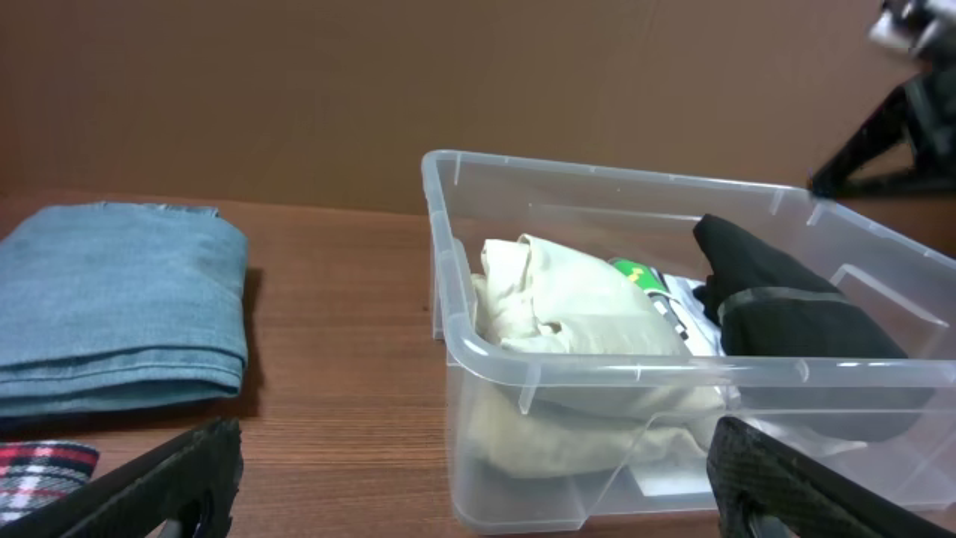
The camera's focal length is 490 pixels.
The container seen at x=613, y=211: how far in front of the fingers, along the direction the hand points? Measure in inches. 14.0 in in the pointing direction.
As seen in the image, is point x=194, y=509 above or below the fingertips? Point x=194, y=509 appears below the fingertips in the image.
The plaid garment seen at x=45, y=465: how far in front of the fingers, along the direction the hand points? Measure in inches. 3.2 in in the pointing direction.
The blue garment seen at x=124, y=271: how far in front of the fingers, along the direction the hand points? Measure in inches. 9.1 in in the pointing direction.
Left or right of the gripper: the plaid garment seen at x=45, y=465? The answer is left.
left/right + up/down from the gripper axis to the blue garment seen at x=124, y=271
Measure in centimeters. You'd move 25.1 cm left and 7.7 cm down.
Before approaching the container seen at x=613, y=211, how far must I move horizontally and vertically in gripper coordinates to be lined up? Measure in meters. Go 0.122 m right and 0.075 m down.
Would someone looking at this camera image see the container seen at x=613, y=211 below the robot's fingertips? No.
